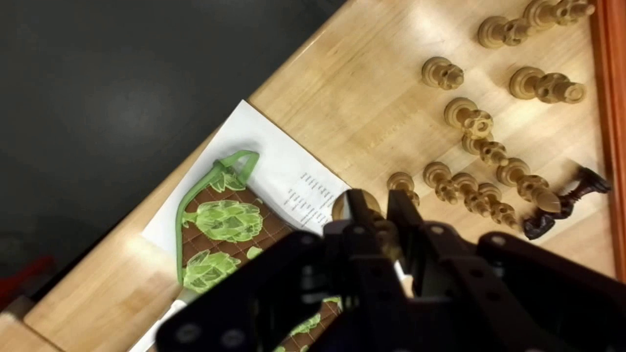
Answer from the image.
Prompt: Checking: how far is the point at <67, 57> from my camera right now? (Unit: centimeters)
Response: 136.5 centimeters

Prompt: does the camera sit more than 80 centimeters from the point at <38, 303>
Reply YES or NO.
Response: NO

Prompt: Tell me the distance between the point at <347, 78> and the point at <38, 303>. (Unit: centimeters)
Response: 51.4 centimeters

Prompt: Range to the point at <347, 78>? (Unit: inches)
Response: 13.9 inches

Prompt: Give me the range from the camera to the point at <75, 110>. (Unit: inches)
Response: 56.9 inches

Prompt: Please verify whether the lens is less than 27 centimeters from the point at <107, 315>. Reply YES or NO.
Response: NO

